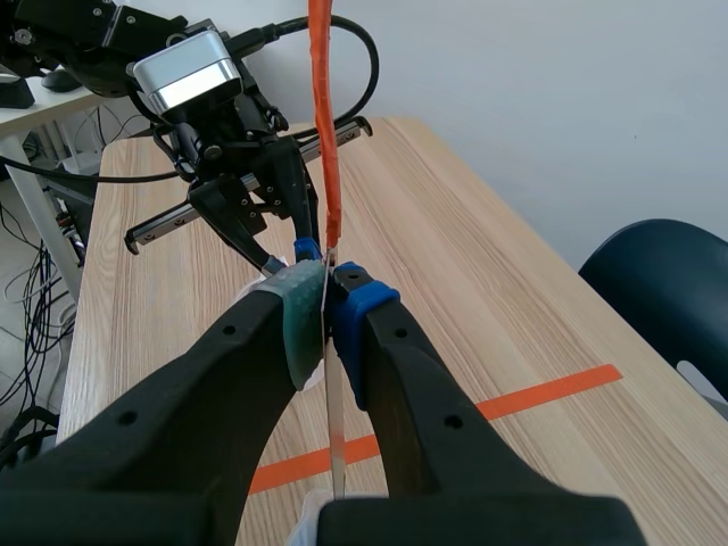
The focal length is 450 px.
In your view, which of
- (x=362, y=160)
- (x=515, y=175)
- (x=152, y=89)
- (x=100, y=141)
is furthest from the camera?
(x=100, y=141)

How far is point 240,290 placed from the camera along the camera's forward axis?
529 millimetres

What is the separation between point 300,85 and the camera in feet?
4.20

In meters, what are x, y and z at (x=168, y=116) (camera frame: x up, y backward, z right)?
(0.076, -0.217, -0.099)

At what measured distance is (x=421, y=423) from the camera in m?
0.07

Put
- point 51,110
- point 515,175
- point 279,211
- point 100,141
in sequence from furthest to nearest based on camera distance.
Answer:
1. point 100,141
2. point 515,175
3. point 51,110
4. point 279,211

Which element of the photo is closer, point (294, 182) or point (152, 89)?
point (152, 89)

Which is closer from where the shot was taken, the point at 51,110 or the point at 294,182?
the point at 294,182

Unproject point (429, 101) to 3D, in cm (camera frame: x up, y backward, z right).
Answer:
(42.0, -110.4, 14.4)

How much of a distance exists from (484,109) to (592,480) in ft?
2.87

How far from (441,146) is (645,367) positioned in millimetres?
523

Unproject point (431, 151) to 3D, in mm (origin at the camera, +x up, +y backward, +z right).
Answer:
(218, -818, 111)

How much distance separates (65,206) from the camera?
3.801ft

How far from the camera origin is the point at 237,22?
1265 mm

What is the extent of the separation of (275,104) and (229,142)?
3.989 ft

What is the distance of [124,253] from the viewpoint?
0.56 meters

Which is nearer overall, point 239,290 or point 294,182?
point 294,182

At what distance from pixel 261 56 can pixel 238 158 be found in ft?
3.97

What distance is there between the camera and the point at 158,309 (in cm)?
49.8

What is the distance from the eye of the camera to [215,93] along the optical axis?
220 millimetres

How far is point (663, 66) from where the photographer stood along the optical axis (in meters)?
0.82

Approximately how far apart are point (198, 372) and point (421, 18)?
1.11 m

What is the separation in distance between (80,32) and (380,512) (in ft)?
1.09
